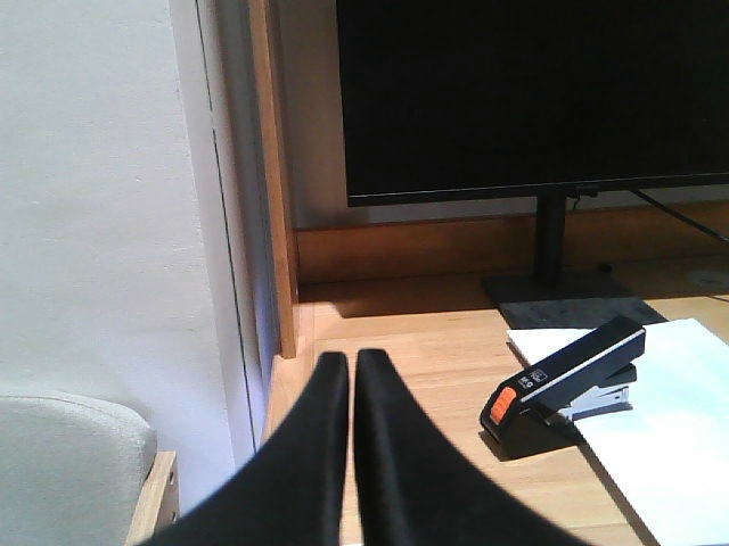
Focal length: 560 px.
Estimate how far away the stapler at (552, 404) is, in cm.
47.0
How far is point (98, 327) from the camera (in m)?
0.60
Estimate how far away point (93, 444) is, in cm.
57.4
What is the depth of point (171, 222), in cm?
56.4
